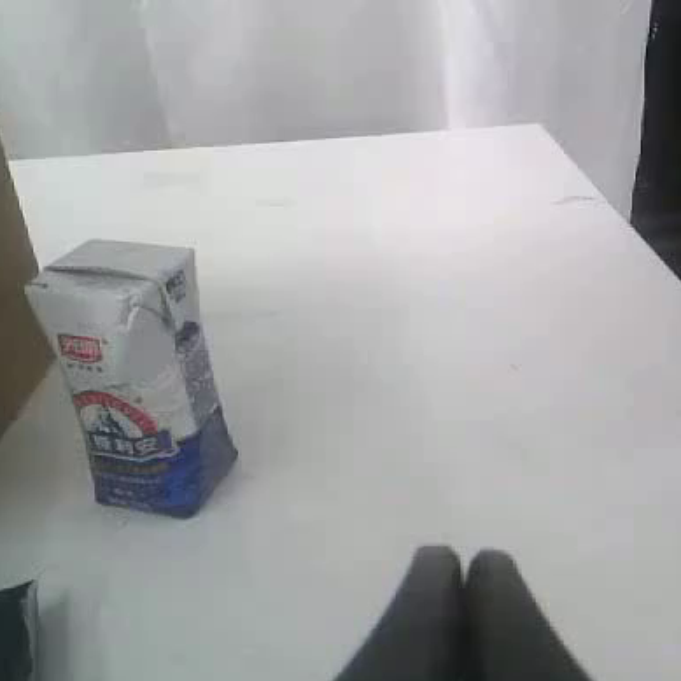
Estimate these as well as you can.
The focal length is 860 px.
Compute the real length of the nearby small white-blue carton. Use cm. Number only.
11.0

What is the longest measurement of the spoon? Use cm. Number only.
Not in frame

